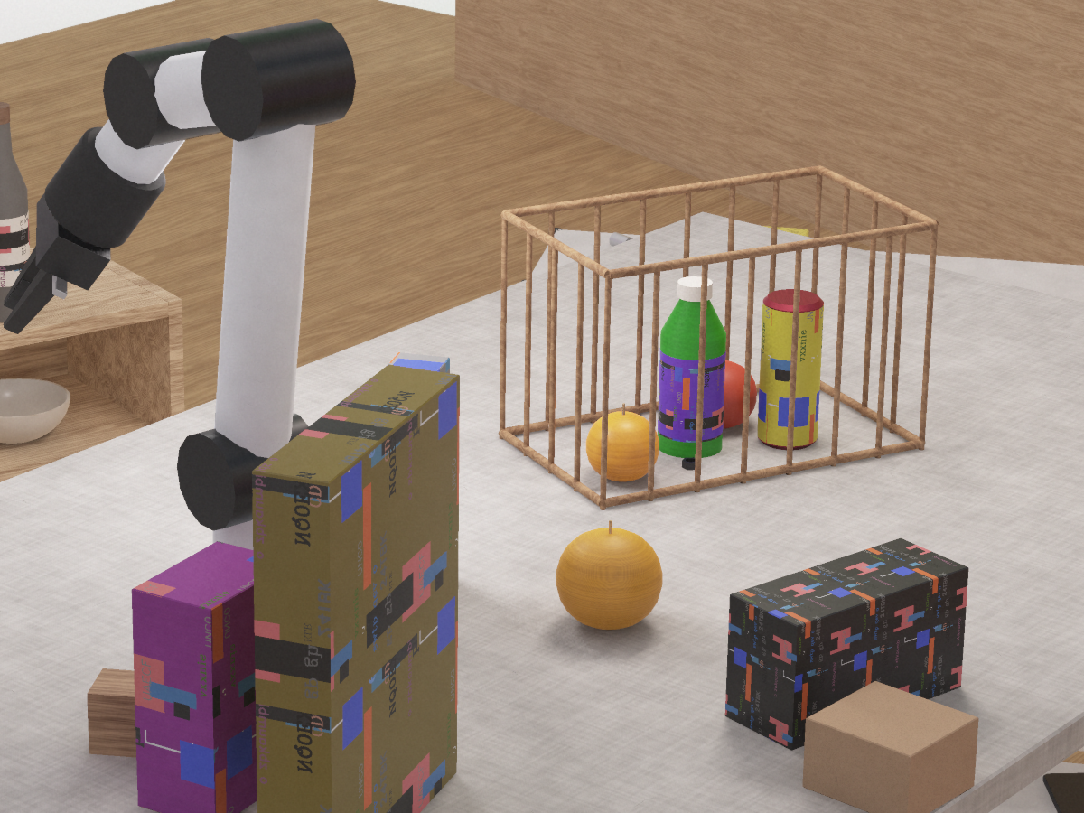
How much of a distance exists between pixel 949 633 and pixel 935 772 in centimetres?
19.2

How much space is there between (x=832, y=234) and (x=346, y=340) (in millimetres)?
1147

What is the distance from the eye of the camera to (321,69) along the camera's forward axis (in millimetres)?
2249

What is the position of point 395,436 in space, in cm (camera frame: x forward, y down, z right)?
(211.4, 1.9, -9.4)

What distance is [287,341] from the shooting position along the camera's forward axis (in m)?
2.339

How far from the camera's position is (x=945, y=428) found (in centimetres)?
296.3

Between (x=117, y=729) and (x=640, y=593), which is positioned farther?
(x=640, y=593)

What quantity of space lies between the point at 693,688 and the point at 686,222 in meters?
0.619

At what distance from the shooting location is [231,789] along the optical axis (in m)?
2.235

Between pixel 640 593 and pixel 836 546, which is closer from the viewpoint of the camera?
pixel 640 593

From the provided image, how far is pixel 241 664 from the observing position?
7.269ft

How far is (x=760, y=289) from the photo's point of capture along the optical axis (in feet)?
10.904

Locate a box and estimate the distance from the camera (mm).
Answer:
(844, 636), 2353 mm

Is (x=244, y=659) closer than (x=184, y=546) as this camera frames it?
Yes

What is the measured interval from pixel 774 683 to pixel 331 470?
455 millimetres

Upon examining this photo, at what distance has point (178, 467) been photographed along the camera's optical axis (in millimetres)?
2404

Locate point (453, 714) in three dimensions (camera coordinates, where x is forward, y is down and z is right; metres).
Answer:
(2.289, 0.213, -0.061)

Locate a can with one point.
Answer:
(780, 369)

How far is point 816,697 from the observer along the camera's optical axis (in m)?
2.353
